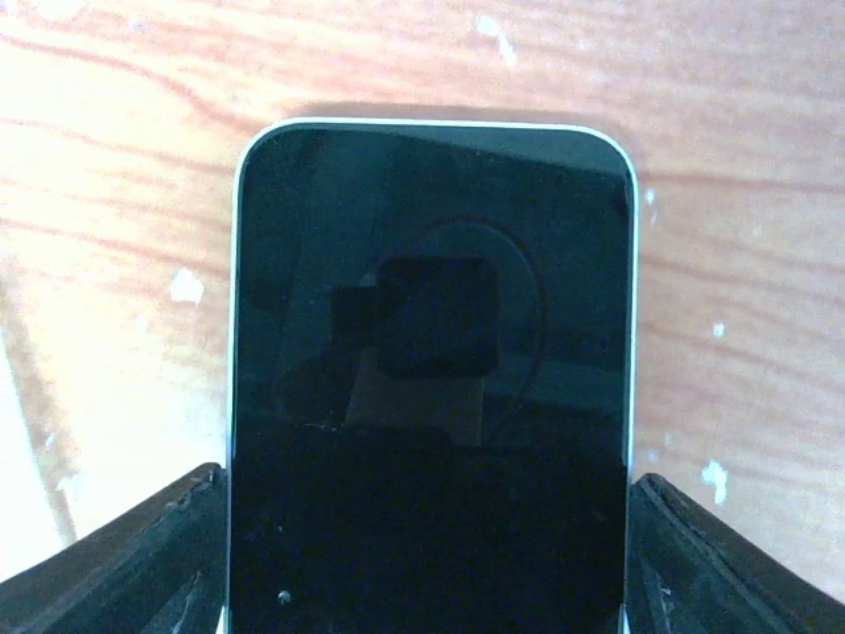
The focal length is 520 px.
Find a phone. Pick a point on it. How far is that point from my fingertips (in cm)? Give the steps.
Where the fingertips would meet: at (430, 490), depth: about 9.6 cm
Phone: at (436, 271), depth: about 9.1 cm
Ahead = object depth - fingertip depth = 9.1 - 9.6 = -0.5 cm
Right of the fingertips: about 0.1 cm
Down from the fingertips: about -4.0 cm
Distance = sqrt(ahead^2 + right^2 + down^2) = sqrt((-0.5)^2 + 0.1^2 + (-4.0)^2) = 4.0 cm
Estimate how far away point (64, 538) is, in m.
0.103
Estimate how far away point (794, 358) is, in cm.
9.8
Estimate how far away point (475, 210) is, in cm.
9.1
